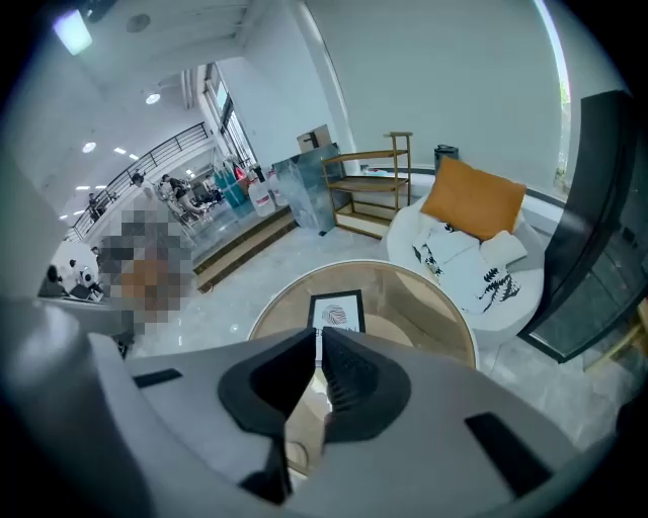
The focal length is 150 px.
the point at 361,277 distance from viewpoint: 0.54 metres
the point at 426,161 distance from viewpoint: 1.00 metres
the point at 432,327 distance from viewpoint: 0.38 metres
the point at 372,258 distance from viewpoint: 1.14 metres
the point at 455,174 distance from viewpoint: 0.67 metres
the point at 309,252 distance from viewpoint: 1.44 metres
